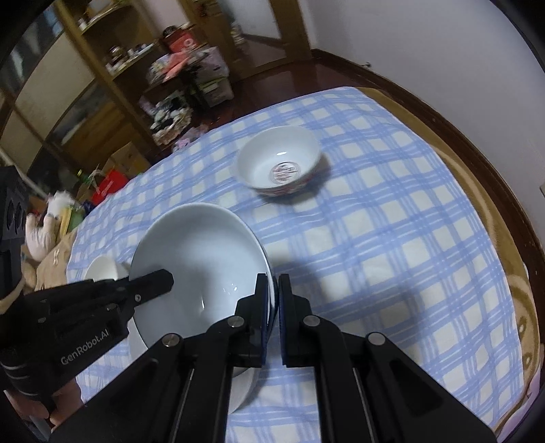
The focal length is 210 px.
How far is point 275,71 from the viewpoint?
152.8cm

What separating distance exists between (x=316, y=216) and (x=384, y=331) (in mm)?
152

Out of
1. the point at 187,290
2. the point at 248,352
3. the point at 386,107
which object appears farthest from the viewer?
the point at 386,107

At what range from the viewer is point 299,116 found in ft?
1.140

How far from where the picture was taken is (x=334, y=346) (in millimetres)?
61

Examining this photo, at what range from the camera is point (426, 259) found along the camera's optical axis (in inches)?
7.31

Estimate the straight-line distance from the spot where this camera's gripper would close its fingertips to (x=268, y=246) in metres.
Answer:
0.118

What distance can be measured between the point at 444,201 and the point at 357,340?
0.857 feet

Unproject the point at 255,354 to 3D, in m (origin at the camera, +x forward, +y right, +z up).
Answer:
(0.065, -0.006, -0.046)

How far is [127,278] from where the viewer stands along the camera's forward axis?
0.127 meters

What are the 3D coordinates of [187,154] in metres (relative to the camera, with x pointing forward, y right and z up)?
(0.396, -0.175, 0.150)

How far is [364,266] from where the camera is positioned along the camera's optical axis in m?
0.206

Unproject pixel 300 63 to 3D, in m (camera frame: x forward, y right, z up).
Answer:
(1.522, 0.269, 1.529)

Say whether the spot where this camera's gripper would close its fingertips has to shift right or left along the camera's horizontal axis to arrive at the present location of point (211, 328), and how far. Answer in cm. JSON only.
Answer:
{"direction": "left", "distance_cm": 2.5}

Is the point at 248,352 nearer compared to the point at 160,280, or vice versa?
the point at 248,352

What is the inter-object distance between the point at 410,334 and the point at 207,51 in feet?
5.221

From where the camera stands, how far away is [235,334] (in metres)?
0.071

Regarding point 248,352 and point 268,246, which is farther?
point 268,246

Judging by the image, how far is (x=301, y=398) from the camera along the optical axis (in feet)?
0.520

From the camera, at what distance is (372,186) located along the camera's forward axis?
244 mm

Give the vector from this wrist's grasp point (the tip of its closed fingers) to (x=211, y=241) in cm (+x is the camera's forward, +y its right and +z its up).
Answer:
(2.1, -4.5, 2.6)

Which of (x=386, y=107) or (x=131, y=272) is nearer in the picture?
(x=131, y=272)

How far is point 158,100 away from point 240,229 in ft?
5.204

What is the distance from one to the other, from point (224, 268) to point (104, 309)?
9.3cm

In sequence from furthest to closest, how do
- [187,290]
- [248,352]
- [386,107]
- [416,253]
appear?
[386,107] → [416,253] → [187,290] → [248,352]

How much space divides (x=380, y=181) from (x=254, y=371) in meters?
0.266

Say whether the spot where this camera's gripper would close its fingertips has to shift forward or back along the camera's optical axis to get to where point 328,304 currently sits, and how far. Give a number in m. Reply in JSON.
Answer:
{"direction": "forward", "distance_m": 0.072}
